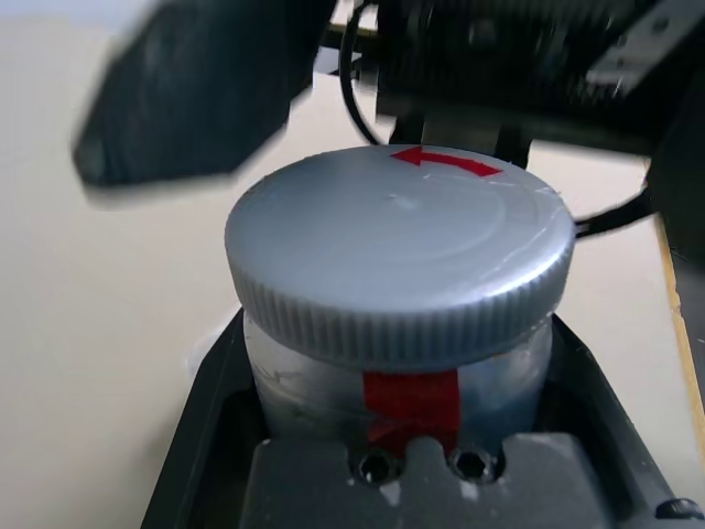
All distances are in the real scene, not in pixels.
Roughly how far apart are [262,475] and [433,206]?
0.172 ft

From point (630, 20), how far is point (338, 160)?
78 mm

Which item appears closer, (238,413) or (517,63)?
(238,413)

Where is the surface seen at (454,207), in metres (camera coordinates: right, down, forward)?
(0.018, -0.010, 0.079)

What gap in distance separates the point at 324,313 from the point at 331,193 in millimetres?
31

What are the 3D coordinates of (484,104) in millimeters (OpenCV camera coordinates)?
(37, -48, 129)

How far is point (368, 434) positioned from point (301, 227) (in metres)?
0.036

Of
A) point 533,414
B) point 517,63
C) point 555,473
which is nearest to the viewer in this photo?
point 555,473

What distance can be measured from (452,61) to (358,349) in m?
0.096

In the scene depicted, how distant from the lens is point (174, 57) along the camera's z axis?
0.076 meters

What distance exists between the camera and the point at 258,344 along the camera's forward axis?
8.0 centimetres

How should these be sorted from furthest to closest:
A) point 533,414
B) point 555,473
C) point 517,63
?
point 517,63, point 533,414, point 555,473

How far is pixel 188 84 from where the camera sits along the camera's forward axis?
0.079 m

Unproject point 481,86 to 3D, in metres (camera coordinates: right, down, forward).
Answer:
(0.036, -0.052, 0.126)

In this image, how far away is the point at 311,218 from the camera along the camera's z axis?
77mm

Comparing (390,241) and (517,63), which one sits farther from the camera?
(517,63)

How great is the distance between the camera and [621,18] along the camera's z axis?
0.105m

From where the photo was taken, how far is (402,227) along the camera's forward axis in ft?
0.244

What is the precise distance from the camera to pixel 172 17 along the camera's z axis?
0.074m

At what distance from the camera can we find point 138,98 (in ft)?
0.244

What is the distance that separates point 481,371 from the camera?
0.230ft

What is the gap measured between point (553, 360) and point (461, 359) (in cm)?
3.2

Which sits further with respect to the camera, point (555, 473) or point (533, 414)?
point (533, 414)
